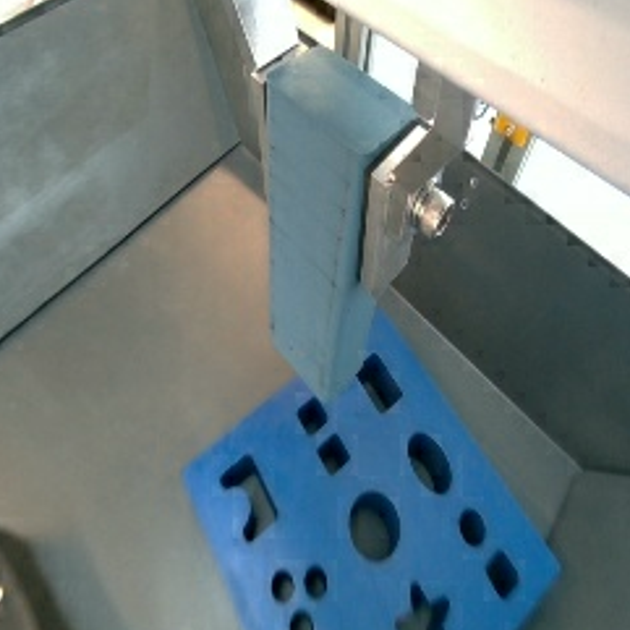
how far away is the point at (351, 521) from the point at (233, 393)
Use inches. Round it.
About 6 in
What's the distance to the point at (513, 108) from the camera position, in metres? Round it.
About 0.07 m
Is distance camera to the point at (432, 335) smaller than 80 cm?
Yes
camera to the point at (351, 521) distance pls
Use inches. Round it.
About 15 in
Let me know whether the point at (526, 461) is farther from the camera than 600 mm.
No
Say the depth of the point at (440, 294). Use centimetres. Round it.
About 46 cm
